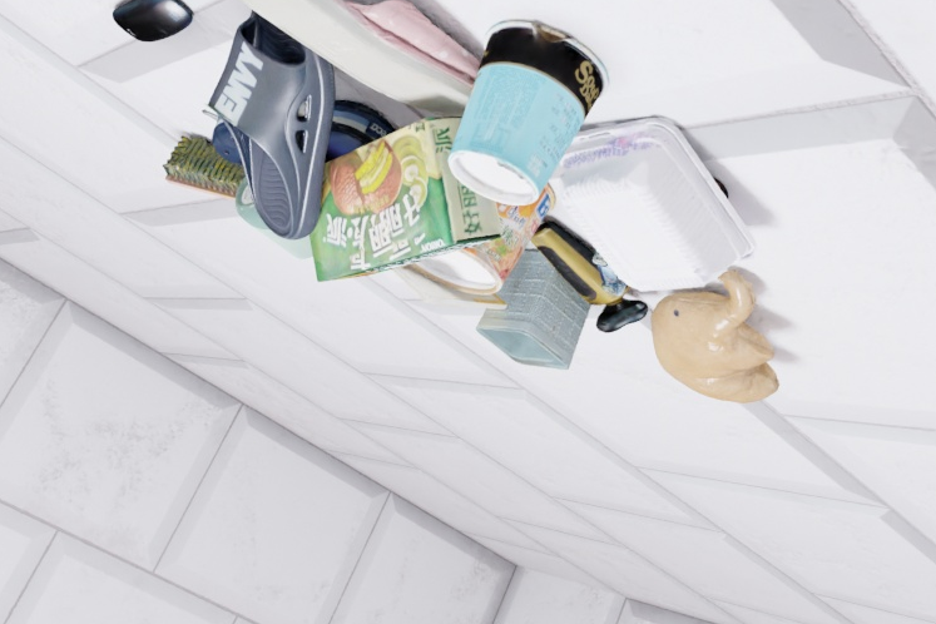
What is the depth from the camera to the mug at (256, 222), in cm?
138.8
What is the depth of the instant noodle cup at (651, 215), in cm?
102.1
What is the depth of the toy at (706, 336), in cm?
123.1
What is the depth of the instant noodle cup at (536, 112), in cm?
93.5
